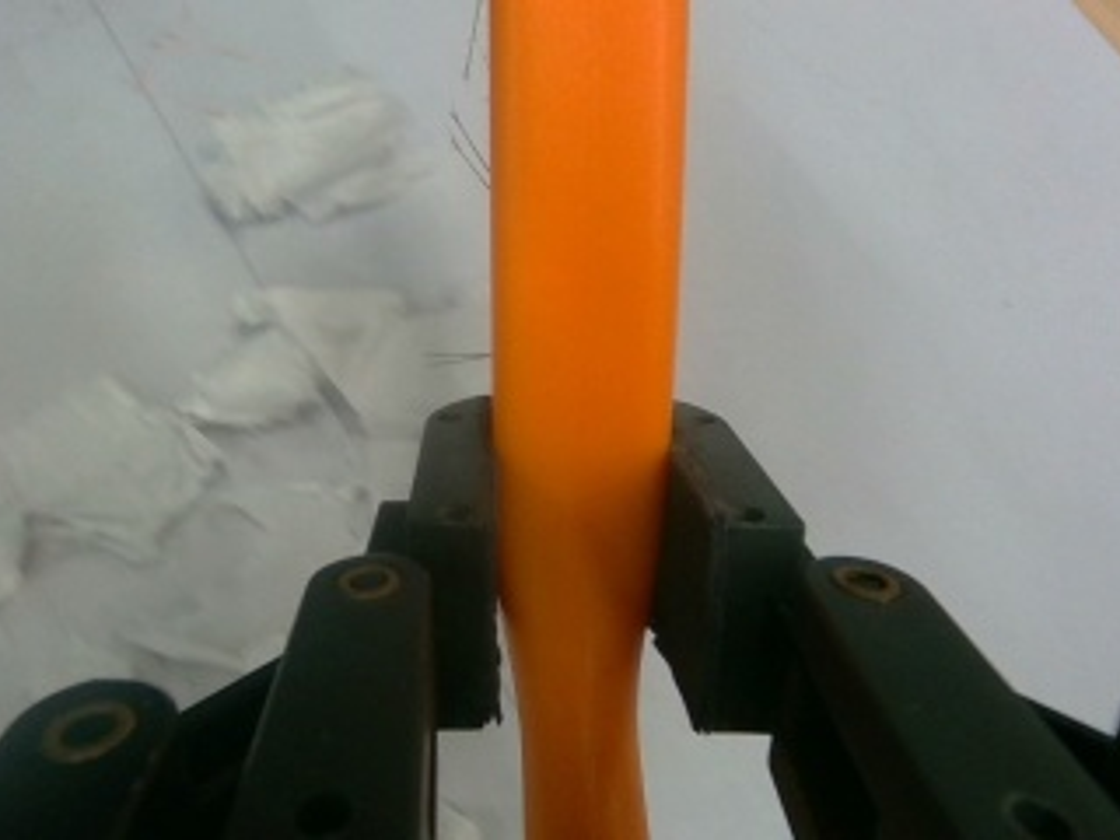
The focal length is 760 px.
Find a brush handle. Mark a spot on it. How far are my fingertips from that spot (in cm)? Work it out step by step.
Where the fingertips would meet: at (562, 463), depth ≈ 11.2 cm
Brush handle: at (586, 211), depth ≈ 8.1 cm
Ahead = object depth - fingertip depth = 8.1 - 11.2 = -3.1 cm
Right of the fingertips ≈ 0.0 cm
Down from the fingertips ≈ -2.9 cm
Total distance = sqrt(ahead^2 + right^2 + down^2) = sqrt((-3.1)^2 + 0.0^2 + (-2.9)^2) = 4.2 cm
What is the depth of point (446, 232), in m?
0.24
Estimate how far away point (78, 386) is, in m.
0.22
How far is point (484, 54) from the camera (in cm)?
25.3
